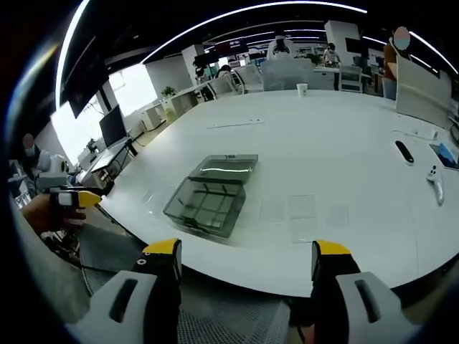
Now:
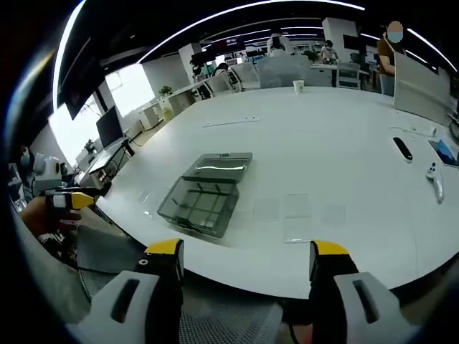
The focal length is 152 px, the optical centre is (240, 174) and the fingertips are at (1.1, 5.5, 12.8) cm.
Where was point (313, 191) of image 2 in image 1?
[317, 193]
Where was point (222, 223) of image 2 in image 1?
[229, 223]
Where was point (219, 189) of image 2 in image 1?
[226, 190]
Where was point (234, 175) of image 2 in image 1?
[241, 176]
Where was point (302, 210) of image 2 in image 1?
[308, 211]
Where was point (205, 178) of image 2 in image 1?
[211, 178]
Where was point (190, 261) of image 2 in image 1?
[196, 260]
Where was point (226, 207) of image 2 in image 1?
[234, 208]
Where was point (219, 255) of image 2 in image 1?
[226, 254]
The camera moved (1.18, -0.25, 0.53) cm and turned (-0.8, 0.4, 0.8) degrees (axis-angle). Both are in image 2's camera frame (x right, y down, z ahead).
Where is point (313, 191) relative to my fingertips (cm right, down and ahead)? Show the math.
In image 1: (317, 193)
Lens distortion: small
Corrected for the turn = (317, 193) rotated by (0.8, -0.4, -0.8) degrees = (316, 190)
Disparity in x = 316 - 313 = 3 px, too small to triangulate
Estimated depth ≈ 29.3 cm
Right of the camera ≈ 15.2 cm
Down from the camera ≈ 3.6 cm
From the fingertips = (right, down, depth) - fingertips = (15.2, 3.6, 29.3) - (1.1, 5.5, 12.8) = (14.1, -1.9, 16.5) cm
If I closed now, would that point be between the fingertips? no
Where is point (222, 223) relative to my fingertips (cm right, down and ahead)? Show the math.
In image 1: (229, 223)
Lens distortion: small
Corrected for the turn = (229, 223) rotated by (0.8, -0.4, -0.8) degrees = (229, 221)
Disparity in x = 229 - 222 = 7 px, too small to triangulate
Estimated depth ≈ 26.5 cm
Right of the camera ≈ -3.3 cm
Down from the camera ≈ 8.9 cm
From the fingertips = (right, down, depth) - fingertips = (-3.3, 8.9, 26.5) - (1.1, 5.5, 12.8) = (-4.4, 3.4, 13.7) cm
If I closed now, would that point be between the fingertips? no
